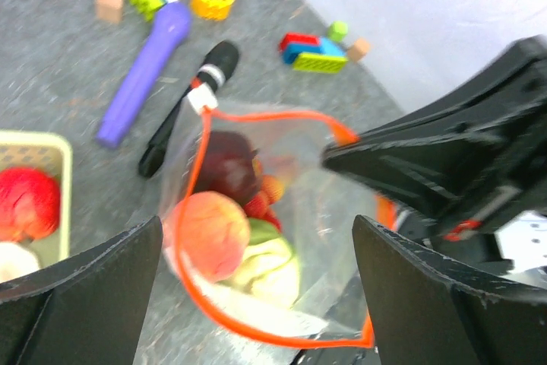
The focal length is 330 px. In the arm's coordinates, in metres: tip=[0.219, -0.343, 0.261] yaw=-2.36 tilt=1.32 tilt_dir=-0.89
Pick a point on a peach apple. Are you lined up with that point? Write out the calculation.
Peach apple: at (212, 235)
Going straight down, the gripper lands at: (208, 261)
Gap right in the image ≈ 0.000 m
Gap up in the image ≈ 0.017 m
Image right, in the arm's axes = (cos(yaw), sin(yaw)) = (cos(-2.36), sin(-2.36)) = (-0.710, -0.704)
Image up, in the arm's axes = (-sin(yaw), cos(yaw)) = (0.704, -0.710)
Move = gap right · image right + gap up · image up = 0.000 · (-0.710, -0.704) + 0.017 · (0.704, -0.710) = (0.012, -0.012) m
Target = tip + move = (0.219, -0.343) + (0.012, -0.012) = (0.231, -0.355) m
Length of the move = √(0.012² + (-0.012)²) = 0.017 m
Lined up (within 0.02 m)? 0.017 < 0.02, so yes
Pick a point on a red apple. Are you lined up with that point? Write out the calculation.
Red apple: at (18, 204)
Going straight down, the gripper lands at: (208, 261)
Gap right in the image ≈ -0.147 m
Gap up in the image ≈ 0.053 m
Image right, in the arm's axes = (cos(yaw), sin(yaw)) = (cos(-2.36), sin(-2.36)) = (-0.710, -0.704)
Image up, in the arm's axes = (-sin(yaw), cos(yaw)) = (0.704, -0.710)
Move = gap right · image right + gap up · image up = -0.147 · (-0.710, -0.704) + 0.053 · (0.704, -0.710) = (0.142, 0.066) m
Target = tip + move = (0.219, -0.343) + (0.142, 0.066) = (0.361, -0.277) m
Length of the move = √(0.142² + 0.066²) = 0.157 m
Lined up (within 0.02 m)? 0.157 ≥ 0.02, so no
